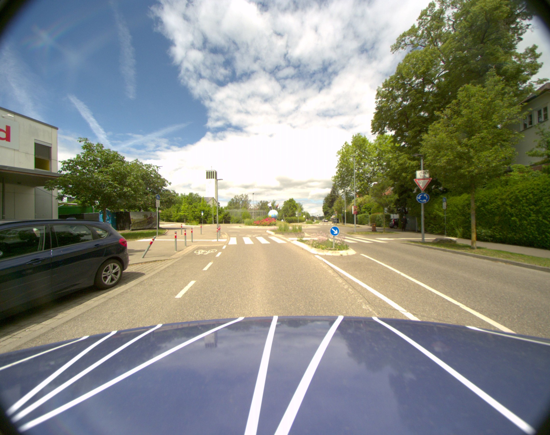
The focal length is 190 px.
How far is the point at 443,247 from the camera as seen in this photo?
1018 cm

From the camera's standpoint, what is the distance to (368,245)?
11539mm

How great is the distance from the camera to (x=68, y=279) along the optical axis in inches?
136

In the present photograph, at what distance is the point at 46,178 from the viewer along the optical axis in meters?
13.6

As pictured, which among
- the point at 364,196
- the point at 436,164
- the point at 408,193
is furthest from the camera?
the point at 364,196

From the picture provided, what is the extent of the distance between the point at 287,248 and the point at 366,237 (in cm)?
938

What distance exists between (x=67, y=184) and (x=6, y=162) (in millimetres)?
10455

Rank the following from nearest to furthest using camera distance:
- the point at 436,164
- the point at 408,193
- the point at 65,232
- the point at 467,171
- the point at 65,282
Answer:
1. the point at 65,282
2. the point at 65,232
3. the point at 467,171
4. the point at 436,164
5. the point at 408,193

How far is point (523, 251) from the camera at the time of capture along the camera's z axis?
9.36 meters

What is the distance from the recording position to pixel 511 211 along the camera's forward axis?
10.6 meters

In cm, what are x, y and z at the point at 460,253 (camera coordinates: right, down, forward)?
(841, 152, 878)

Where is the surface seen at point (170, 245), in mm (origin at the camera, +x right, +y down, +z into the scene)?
(-6254, 1536, 11425)

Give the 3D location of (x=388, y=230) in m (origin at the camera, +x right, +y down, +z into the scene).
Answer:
(14.06, 1.38, 24.07)

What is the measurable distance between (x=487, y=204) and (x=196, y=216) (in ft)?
163

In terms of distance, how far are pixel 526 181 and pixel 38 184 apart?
33.5m

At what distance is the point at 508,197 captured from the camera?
10.7 meters

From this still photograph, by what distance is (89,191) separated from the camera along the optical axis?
12.2m

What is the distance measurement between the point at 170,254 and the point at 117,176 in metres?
9.33

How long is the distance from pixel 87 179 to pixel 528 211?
82.7ft

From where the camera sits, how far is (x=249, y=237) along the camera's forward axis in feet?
53.4

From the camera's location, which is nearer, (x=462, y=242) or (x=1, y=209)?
(x=462, y=242)

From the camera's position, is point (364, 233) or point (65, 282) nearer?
point (65, 282)

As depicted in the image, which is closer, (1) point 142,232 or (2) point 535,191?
(2) point 535,191
